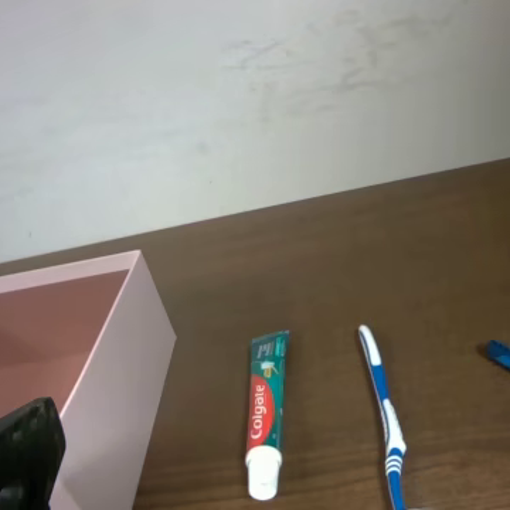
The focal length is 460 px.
Cam view up-or-down from the gripper's centerline for the blue-white toothbrush @ (394, 441) ... down
the blue-white toothbrush @ (394, 441) lateral offset relative to the gripper (meters; positive means right) ... +0.064
jaw tips to the blue-white toothbrush @ (394, 441) forward along the approach axis (meters) ... 0.123
